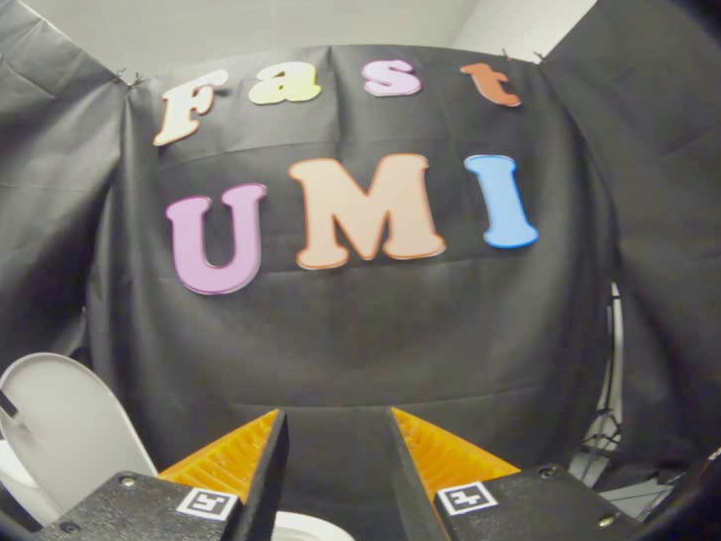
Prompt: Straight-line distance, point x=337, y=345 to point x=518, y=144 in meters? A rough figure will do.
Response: Roughly 0.89 meters

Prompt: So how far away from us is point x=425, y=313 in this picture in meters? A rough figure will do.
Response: Roughly 0.76 meters

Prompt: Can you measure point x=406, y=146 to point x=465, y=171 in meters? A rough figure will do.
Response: Roughly 0.19 meters

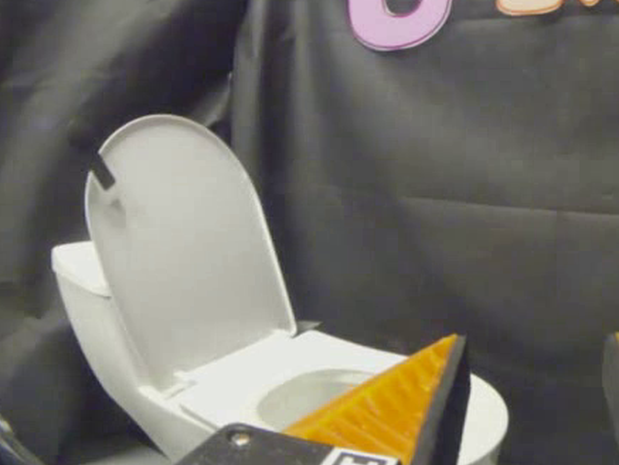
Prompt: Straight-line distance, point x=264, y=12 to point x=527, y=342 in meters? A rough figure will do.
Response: Roughly 1.02 meters

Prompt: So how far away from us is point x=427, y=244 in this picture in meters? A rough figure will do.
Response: Roughly 0.88 meters

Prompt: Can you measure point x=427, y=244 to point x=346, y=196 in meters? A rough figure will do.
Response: Roughly 0.21 meters

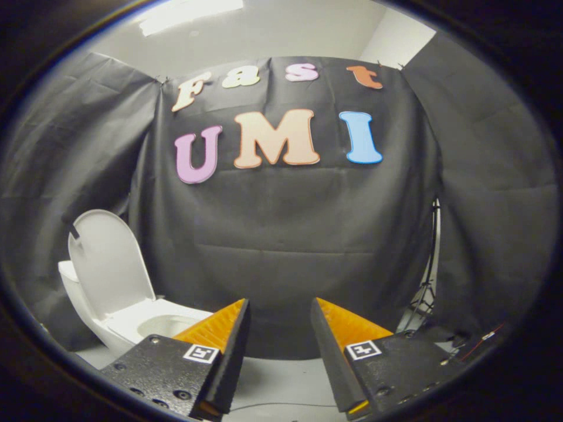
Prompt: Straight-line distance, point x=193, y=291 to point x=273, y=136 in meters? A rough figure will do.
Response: Roughly 0.94 meters

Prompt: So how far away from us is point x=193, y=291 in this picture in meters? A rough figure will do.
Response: Roughly 0.81 meters

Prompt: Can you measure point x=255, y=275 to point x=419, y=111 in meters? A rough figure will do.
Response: Roughly 1.33 meters

